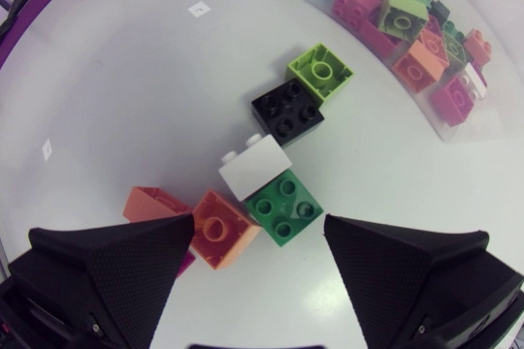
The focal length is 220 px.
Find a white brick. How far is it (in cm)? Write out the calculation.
Pixel: (255, 166)
Edge pixels: (227, 183), (279, 146)
Apparent span = √((279 − 227)² + (183 − 146)²) = 64 px
Real span ≈ 3.1 cm
Depth = focal length × real span / apparent span = 220 × 3.1 / 64 = 10.7 cm
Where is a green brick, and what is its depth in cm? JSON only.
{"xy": [285, 206], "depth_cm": 11.5}
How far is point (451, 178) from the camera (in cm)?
13.8
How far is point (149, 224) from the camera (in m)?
0.070
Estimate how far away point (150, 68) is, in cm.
14.7
